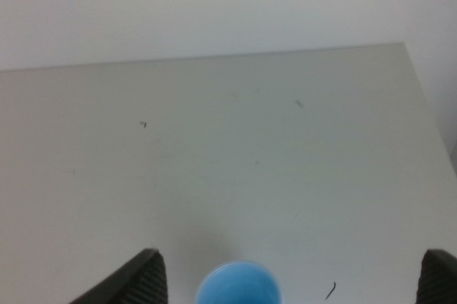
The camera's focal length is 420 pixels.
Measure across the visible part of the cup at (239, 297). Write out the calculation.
Real size ≈ 6.9 cm
Edges: (195, 297), (281, 297)
Size in the image = 281 − 195 = 86 px
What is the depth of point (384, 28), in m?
0.606
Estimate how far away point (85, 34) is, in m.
0.593
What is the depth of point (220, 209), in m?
0.466
